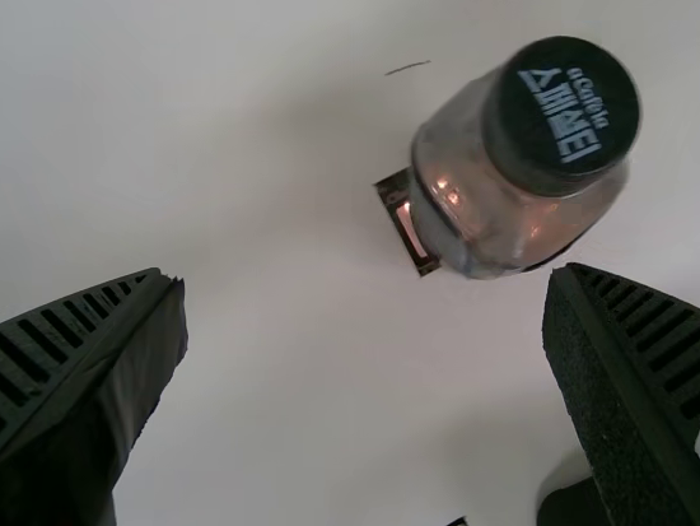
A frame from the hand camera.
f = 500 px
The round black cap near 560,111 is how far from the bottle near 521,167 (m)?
0.018 meters

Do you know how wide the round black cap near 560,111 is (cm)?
4.2 centimeters

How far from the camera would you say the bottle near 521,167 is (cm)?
12.9 centimeters

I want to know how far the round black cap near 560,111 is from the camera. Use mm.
128 millimeters

